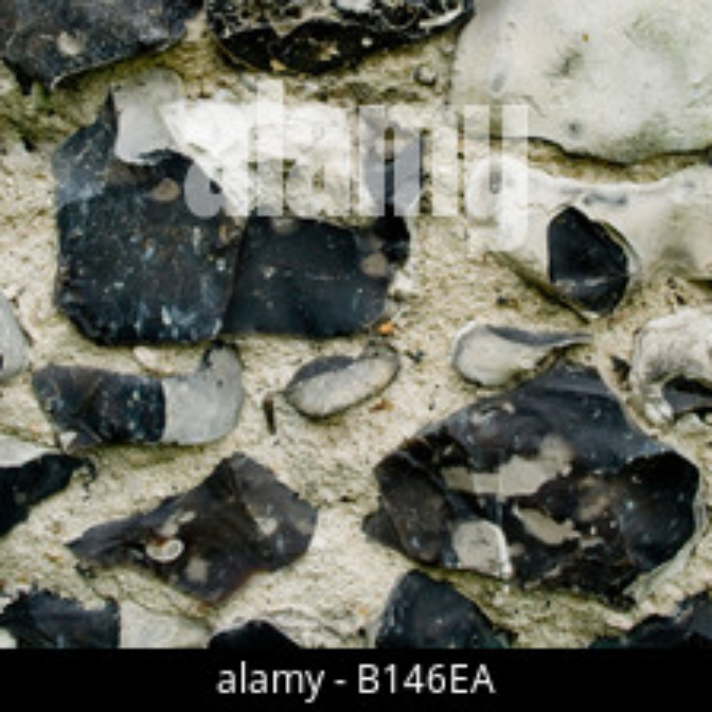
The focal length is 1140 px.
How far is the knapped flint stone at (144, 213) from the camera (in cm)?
58.4
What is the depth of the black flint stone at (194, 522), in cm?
61.2
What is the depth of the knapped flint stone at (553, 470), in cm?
58.7
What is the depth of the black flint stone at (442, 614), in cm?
61.0
